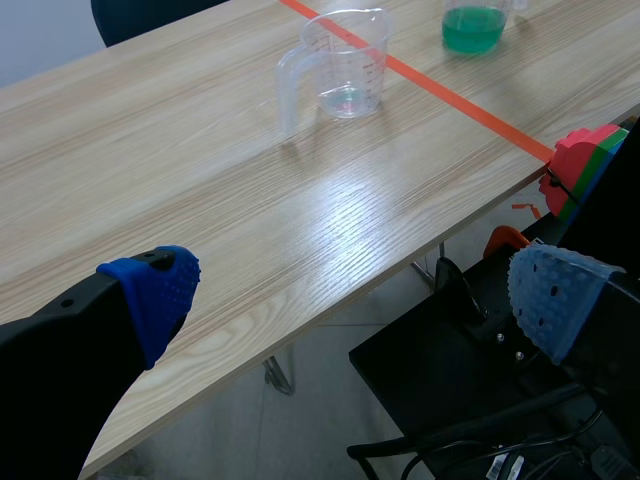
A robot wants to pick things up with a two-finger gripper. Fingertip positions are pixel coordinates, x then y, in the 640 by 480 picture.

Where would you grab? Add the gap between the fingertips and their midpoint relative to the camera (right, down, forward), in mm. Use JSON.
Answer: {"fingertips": [[442, 294], [472, 277]], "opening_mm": 48, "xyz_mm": [187, 52, 544]}

